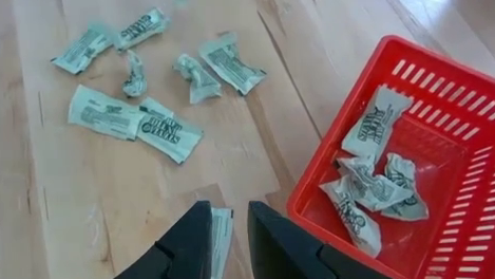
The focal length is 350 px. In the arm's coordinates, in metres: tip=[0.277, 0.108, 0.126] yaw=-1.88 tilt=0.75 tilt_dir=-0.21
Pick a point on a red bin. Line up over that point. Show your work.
Red bin: at (434, 153)
Going straight down, the gripper lands at: (238, 263)
Gap right in the picture ≈ 0.150 m
Gap up in the picture ≈ 0.080 m
Picture right, in the arm's axes = (cos(yaw), sin(yaw)) = (cos(-1.88), sin(-1.88)) = (-0.304, -0.953)
Picture up, in the arm's axes = (-sin(yaw), cos(yaw)) = (0.953, -0.304)
Move = gap right × picture right + gap up × picture up = 0.150 × (-0.304, -0.953) + 0.080 × (0.953, -0.304) = (0.031, -0.167) m
Goal = tip + move = (0.277, 0.108) + (0.031, -0.167) = (0.308, -0.059) m
Distance to move = √(0.031² + (-0.167)²) = 0.170 m
Lined up to begin with (within 0.02 m)? 0.170 ≥ 0.02, so no
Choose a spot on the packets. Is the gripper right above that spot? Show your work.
Packets: at (132, 115)
Going straight down, the gripper lands at: (238, 263)
Gap right in the picture ≈ -0.083 m
Gap up in the picture ≈ 0.115 m
Picture right, in the arm's axes = (cos(yaw), sin(yaw)) = (cos(-1.88), sin(-1.88)) = (-0.304, -0.953)
Picture up, in the arm's axes = (-sin(yaw), cos(yaw)) = (0.953, -0.304)
Move = gap right × picture right + gap up × picture up = -0.083 × (-0.304, -0.953) + 0.115 × (0.953, -0.304) = (0.135, 0.044) m
Goal = tip + move = (0.277, 0.108) + (0.135, 0.044) = (0.412, 0.152) m
Distance to move = √(0.135² + 0.044²) = 0.142 m
Lined up (within 0.02 m)? 0.142 ≥ 0.02, so no
